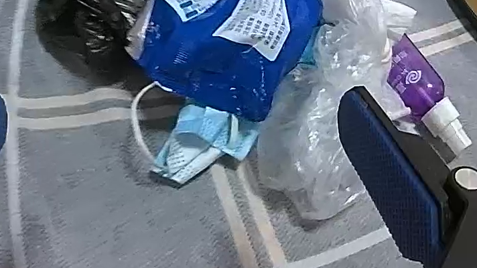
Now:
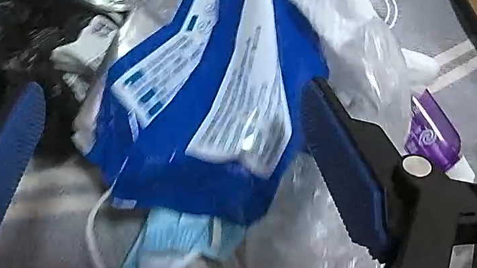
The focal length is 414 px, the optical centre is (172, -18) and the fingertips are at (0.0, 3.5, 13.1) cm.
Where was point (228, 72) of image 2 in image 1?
out of view
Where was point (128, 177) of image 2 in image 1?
[167, 65]
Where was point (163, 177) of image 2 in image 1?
[194, 64]
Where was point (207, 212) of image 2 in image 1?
[227, 105]
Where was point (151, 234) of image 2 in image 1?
[181, 123]
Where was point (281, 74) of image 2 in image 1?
out of view
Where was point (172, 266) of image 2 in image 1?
[196, 159]
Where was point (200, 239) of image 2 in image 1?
[221, 134]
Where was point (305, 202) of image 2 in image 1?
[309, 103]
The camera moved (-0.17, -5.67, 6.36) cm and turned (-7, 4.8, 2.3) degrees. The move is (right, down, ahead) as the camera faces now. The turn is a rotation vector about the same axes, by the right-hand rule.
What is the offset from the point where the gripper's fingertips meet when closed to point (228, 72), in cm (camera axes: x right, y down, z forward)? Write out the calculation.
Match in image 1: out of view, so can't triangulate
Depth ≈ 15.6 cm
Right of the camera = (x − centre x) × depth ÷ focal length = (228 − 172) × 15.6 ÷ 414 = 2.1 cm
Down from the camera = (y − centre y) × depth ÷ focal length = (72 − (-18)) × 15.6 ÷ 414 = 3.4 cm
From the fingertips = (right, down, depth) − fingertips = (2.1, 3.4, 15.6) − (0.0, 3.5, 13.1) = (2.1, -0.1, 2.5) cm
Would closing now pinch that exact spot? no
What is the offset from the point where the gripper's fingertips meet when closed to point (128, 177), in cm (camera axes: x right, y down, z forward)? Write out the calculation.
Match in image 1: (167, 65)
Lens distortion: too large to triangulate
Depth ≈ 13.9 cm
Right of the camera ≈ -1.6 cm
Down from the camera ≈ 7.1 cm
From the fingertips = (right, down, depth) − fingertips = (-1.6, 7.1, 13.9) − (0.0, 3.5, 13.1) = (-1.6, 3.6, 0.8) cm
Would closing now pinch that exact spot? no
